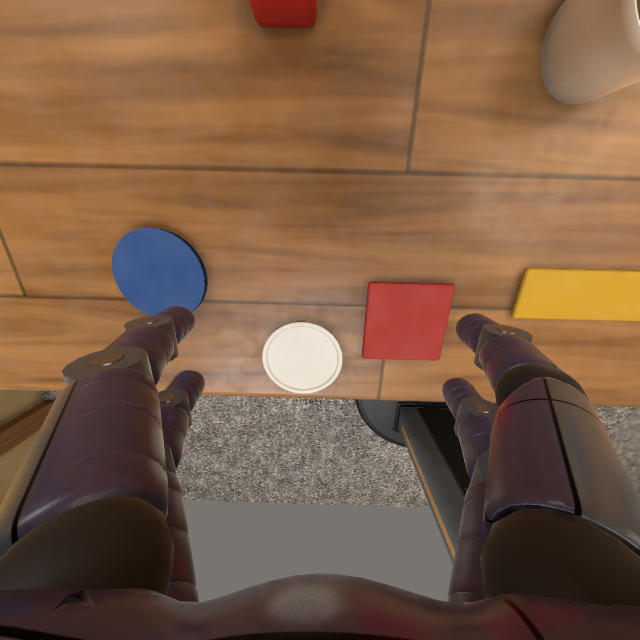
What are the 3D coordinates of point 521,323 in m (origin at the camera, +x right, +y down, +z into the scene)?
(0.248, 0.004, 0.295)

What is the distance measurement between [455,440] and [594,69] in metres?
0.853

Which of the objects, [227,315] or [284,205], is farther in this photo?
[227,315]

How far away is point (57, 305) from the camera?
29.5 centimetres

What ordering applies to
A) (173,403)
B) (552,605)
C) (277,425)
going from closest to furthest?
(552,605)
(173,403)
(277,425)

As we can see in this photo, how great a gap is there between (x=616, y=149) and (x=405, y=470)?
1.580 metres

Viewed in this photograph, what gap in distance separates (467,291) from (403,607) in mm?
312

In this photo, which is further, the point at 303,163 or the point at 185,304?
the point at 185,304

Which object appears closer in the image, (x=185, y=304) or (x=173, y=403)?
(x=173, y=403)

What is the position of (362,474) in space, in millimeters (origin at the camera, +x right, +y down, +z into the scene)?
(251, 913, 1414)

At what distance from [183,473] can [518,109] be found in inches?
75.75

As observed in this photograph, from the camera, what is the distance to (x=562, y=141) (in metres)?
0.232

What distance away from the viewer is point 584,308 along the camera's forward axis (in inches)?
11.00

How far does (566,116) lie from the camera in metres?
0.225

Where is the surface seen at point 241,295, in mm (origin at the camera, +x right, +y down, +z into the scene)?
(-94, -29, 288)

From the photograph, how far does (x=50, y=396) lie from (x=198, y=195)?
171.5 centimetres

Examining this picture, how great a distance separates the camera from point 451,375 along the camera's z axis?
321 mm

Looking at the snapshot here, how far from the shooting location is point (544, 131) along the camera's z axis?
0.230m

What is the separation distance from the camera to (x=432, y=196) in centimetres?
24.9

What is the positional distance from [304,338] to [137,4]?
33.6 centimetres

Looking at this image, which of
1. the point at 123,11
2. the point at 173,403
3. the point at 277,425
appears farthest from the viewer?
the point at 277,425

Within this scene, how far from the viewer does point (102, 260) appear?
0.276 meters

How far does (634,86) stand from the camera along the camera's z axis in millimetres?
217
